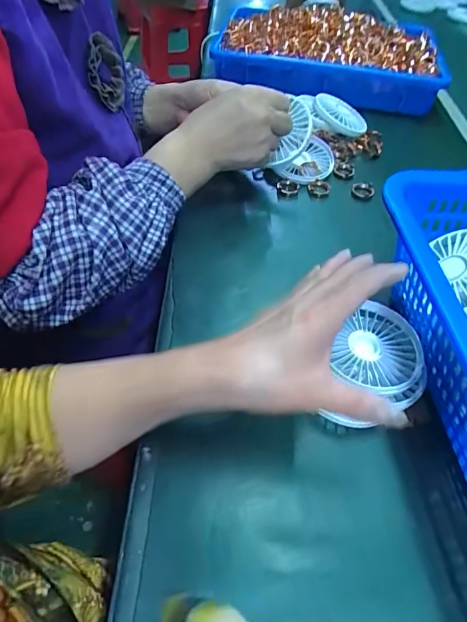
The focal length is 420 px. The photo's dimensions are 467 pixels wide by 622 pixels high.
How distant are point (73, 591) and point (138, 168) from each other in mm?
376

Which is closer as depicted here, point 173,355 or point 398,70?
point 173,355

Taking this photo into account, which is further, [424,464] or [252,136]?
[252,136]

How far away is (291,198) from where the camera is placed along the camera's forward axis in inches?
20.75

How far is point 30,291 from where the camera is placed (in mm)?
346

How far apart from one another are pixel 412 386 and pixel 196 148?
305mm

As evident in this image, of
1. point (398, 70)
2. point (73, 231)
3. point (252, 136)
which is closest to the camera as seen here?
point (73, 231)

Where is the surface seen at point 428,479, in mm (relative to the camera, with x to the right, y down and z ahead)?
(146, 126, 313)

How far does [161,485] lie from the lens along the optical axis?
0.301m

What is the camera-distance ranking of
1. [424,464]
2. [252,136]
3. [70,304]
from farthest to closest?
[252,136] > [70,304] > [424,464]

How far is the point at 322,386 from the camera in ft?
0.840

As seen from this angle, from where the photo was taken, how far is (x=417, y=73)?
0.645 m

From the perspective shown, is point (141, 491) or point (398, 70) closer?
point (141, 491)

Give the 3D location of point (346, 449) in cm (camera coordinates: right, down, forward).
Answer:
(8.7, 10.7, 32.4)

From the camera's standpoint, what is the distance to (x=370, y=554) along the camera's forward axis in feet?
0.955

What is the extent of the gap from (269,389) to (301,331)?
0.134 feet

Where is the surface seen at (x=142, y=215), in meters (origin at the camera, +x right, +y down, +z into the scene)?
(-0.084, -0.088, 0.383)

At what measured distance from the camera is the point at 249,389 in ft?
0.835

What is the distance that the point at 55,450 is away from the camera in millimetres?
280

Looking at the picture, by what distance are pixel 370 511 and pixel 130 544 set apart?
17.0 centimetres

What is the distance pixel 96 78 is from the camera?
44.5 centimetres

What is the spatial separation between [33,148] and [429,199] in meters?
0.329

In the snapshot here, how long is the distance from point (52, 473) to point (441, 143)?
0.728 m
